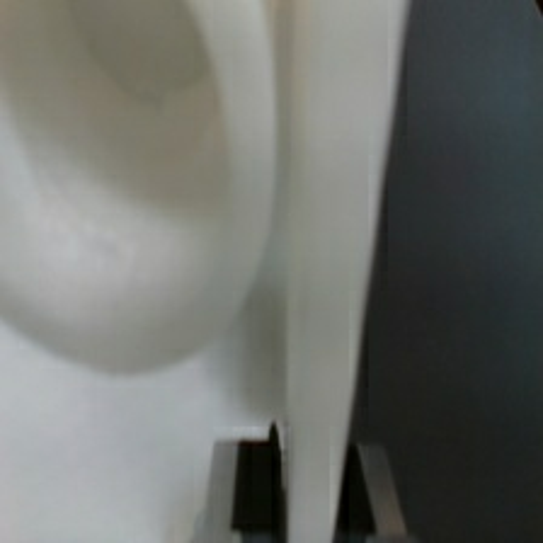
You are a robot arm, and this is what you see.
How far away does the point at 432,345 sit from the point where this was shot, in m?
0.225 meters.
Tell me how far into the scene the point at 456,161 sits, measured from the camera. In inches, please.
8.2 inches.
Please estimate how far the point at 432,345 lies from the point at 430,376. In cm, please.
1.1 centimeters.
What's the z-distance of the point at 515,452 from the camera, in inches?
9.8 inches.
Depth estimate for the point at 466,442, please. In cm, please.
24.1 centimeters.
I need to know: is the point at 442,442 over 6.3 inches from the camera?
Yes.
